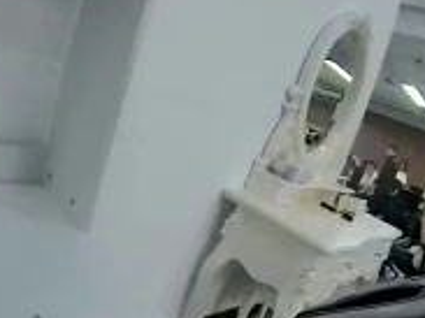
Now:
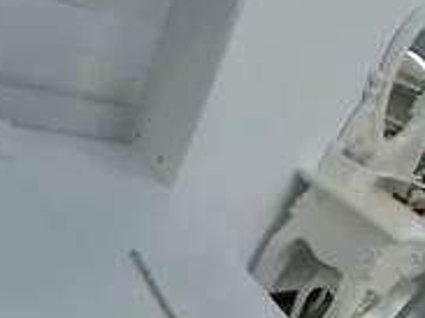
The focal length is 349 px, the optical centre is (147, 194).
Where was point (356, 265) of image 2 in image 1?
[290, 280]
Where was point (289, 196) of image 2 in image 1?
[217, 217]
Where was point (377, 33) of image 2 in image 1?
[291, 48]
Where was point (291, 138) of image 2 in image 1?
[212, 159]
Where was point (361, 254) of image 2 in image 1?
[294, 269]
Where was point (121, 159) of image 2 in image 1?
[33, 202]
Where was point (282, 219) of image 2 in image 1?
[213, 241]
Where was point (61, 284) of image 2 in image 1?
out of view
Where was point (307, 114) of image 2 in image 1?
[228, 135]
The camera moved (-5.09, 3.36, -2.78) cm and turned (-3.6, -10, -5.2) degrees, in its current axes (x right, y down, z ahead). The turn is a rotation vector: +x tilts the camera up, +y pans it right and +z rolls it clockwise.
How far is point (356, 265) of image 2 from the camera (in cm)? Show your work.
Match in image 1: (290, 280)
Lens distortion: too large to triangulate
Depth: about 101.7 cm
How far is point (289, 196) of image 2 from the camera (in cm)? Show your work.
Match in image 1: (217, 217)
Lens distortion: too large to triangulate
Depth: about 129.4 cm
